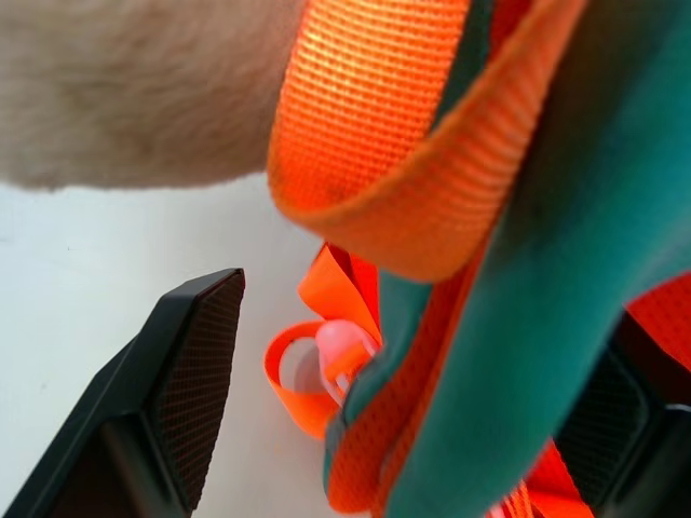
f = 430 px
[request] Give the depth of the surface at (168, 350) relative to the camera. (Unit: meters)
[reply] Maybe 0.065m.
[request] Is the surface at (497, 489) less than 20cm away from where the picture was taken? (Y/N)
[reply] Y
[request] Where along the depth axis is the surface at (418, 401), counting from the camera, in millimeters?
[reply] The camera is 68mm from the surface at (418, 401).
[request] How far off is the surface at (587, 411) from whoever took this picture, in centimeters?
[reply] Approximately 7.0cm.
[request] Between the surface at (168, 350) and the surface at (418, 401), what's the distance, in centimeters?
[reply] Best guess: 4.0cm.
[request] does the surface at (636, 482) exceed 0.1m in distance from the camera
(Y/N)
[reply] N
